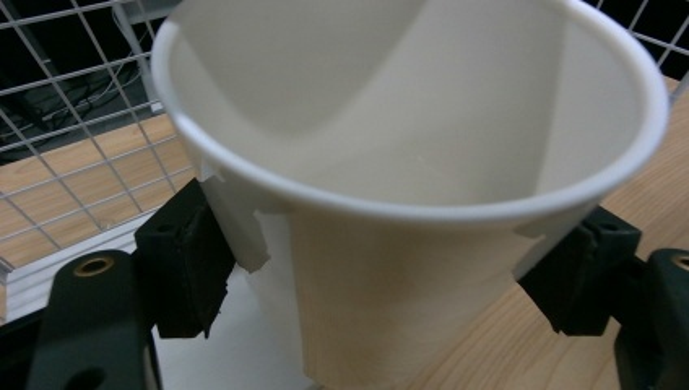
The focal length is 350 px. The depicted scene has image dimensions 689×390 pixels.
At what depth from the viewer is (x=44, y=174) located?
288 mm

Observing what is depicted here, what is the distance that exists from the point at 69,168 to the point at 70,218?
66 millimetres

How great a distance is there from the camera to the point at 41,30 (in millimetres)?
1429

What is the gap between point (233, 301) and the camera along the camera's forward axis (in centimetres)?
19.2

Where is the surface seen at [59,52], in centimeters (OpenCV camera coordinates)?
(-123.7, -61.8, 151.6)

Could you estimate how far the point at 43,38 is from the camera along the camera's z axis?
144.3cm

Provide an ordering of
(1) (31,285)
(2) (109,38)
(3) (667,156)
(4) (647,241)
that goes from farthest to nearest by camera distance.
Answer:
(2) (109,38) > (3) (667,156) > (4) (647,241) > (1) (31,285)

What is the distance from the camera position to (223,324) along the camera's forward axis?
184mm

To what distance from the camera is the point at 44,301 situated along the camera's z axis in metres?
0.199

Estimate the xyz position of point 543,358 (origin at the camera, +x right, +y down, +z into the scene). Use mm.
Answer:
(104, 86, 184)

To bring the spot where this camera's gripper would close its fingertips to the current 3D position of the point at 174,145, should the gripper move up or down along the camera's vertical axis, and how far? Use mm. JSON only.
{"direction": "up", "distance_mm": 46}

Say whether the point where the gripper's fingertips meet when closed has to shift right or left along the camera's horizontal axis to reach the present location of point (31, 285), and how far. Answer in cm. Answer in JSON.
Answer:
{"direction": "left", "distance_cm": 19.5}

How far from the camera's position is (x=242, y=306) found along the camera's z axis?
19.1cm

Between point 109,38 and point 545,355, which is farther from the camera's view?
point 109,38

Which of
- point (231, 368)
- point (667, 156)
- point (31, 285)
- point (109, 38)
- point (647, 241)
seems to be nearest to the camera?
point (231, 368)

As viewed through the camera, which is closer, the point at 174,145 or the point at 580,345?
the point at 580,345

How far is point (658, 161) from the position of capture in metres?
0.287

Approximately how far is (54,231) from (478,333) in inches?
11.24

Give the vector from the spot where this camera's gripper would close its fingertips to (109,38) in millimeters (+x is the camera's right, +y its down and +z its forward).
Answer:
(-1109, -737, 1524)

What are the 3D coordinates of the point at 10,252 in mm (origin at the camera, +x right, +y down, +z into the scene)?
(-220, 38, 231)

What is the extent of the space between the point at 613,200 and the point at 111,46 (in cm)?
205.2

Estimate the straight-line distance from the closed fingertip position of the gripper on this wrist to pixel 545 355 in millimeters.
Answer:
146

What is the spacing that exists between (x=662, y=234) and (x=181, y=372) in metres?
0.307

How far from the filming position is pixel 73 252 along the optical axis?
0.222 metres

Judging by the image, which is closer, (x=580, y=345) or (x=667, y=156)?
(x=580, y=345)

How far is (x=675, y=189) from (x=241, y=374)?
0.328 m

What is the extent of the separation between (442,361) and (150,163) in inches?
10.47
